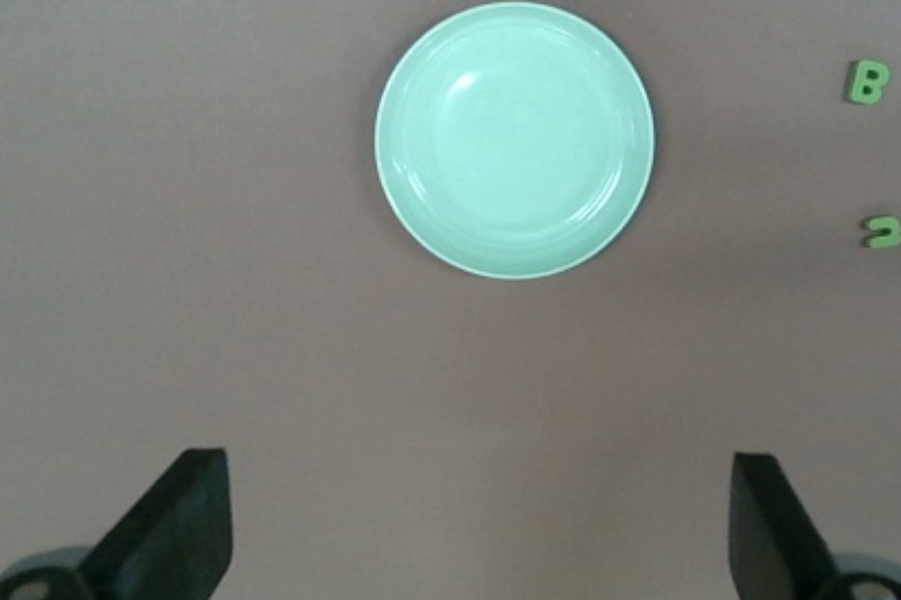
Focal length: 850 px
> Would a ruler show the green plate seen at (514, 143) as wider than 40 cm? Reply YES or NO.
NO
